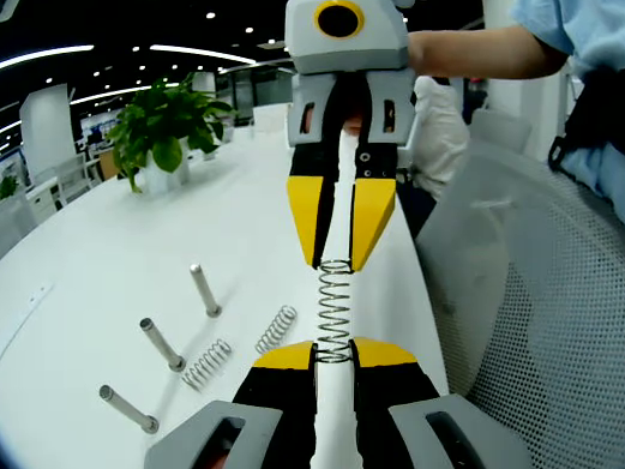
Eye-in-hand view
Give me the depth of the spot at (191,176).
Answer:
27.3 in.
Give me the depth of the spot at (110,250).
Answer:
14.2 in.
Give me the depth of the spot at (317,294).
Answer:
10.3 in.
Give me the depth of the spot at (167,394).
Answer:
6.3 in.
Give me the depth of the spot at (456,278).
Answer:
9.4 in.
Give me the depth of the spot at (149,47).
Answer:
129.1 in.
